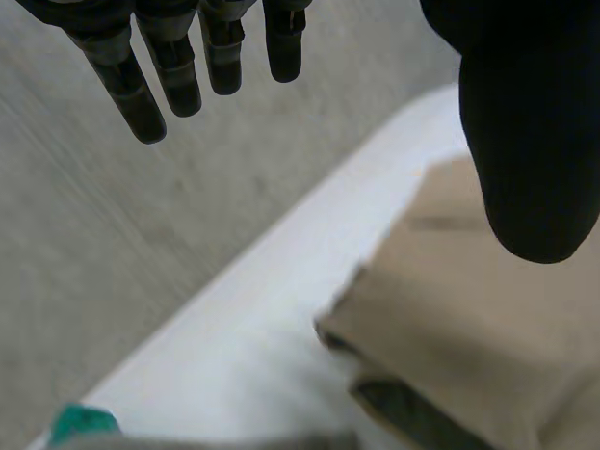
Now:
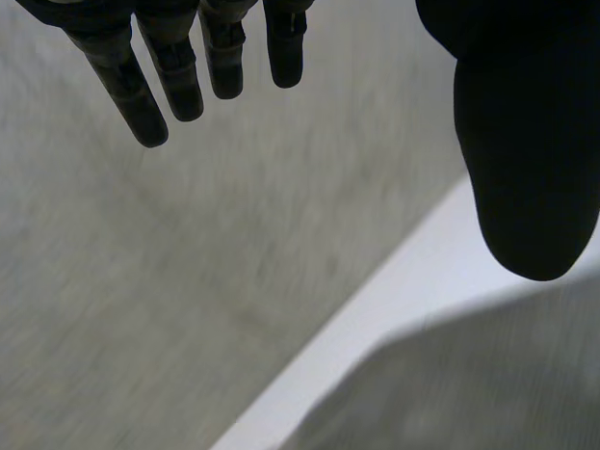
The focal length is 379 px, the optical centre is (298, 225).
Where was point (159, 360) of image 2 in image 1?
[53, 278]
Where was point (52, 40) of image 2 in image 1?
out of view
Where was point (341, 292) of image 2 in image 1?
[268, 214]
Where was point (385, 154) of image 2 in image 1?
[328, 68]
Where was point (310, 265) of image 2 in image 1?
[235, 183]
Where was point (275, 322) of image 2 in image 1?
[193, 242]
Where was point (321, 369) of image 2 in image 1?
[236, 291]
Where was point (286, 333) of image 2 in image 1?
[205, 254]
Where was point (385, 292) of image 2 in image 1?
[312, 215]
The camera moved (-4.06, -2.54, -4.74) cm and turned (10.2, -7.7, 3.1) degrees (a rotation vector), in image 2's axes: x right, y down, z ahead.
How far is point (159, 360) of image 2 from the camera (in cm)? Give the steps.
In image 1: (53, 278)
Lens distortion: small
Corrected for the turn = (53, 278) rotated by (-10.2, 7.7, -3.1) degrees = (116, 354)
Shift in x = 116 - 159 = -43 px
Pixels from centre = 116 - 298 = -182 px
Depth = (focal length · move right - pixels from centre · move ahead) / shift = (379 · (-4.06) - (-182) · (-4.74)) / (-43) = (-1538.74 - 862.68) / (-43) = -2401.42 / (-43) = 55.8 cm
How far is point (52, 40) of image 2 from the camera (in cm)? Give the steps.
In image 1: out of view, so can't triangulate
Depth by eye ≈ 57.1 cm
